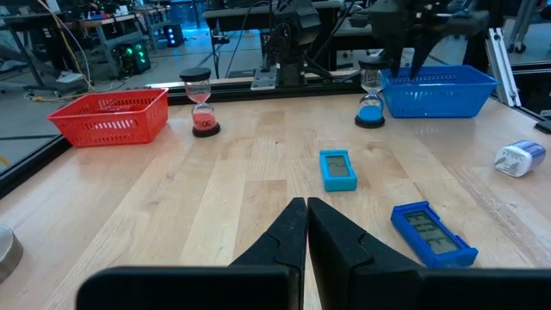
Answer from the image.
<question>Can you tell how much farther the camera is from point (247, 127) than from the blue clock at (434, 232)?
a. 37.5 centimetres
b. 23.2 centimetres</question>
<answer>b.</answer>
<question>Need to know if point (407, 26) is further from the camera than point (201, 252).
a. No
b. Yes</question>
<answer>b.</answer>
<question>In the actual world, the blue clock at (434, 232) is how far from point (247, 127)?
a. 59.0 centimetres
b. 9.0 centimetres
c. 31.5 centimetres
d. 16.8 centimetres</question>
<answer>c.</answer>
<question>Point (67, 18) further away than point (228, 14)?
a. Yes
b. No</question>
<answer>a.</answer>
